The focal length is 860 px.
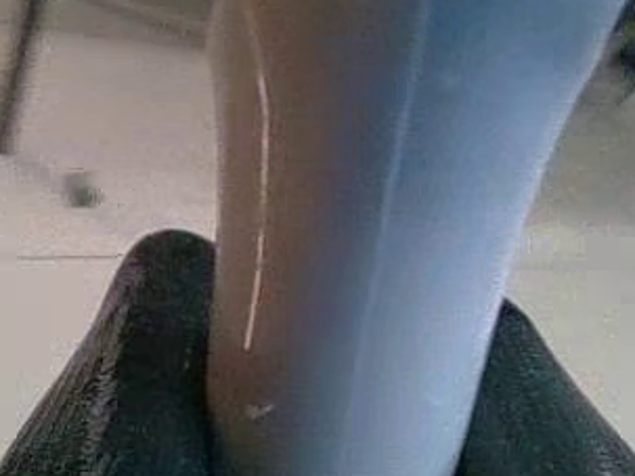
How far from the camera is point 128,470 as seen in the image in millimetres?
55

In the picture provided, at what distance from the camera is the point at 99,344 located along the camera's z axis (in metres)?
0.064

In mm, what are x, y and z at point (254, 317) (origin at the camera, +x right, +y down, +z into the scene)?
(-4, 5, 58)

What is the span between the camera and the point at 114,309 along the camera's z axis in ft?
0.222

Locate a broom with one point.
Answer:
[386, 101]

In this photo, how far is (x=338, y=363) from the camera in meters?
0.056

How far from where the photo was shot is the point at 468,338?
59 mm

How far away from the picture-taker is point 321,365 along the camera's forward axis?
57mm

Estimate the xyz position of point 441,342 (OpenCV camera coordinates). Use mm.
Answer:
(8, 7, 57)

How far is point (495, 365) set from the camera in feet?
0.225

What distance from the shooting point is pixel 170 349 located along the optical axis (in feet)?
0.208
